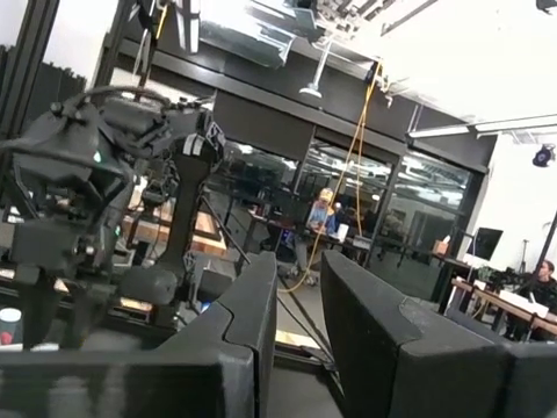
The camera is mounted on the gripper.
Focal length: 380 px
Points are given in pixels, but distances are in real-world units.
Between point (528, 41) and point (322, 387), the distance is 3.67 metres.
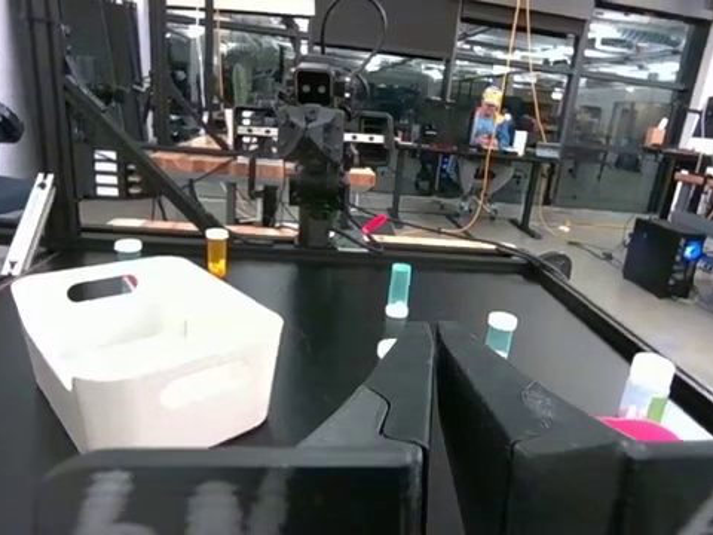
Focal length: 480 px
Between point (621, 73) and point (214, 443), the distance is 5.47 metres.
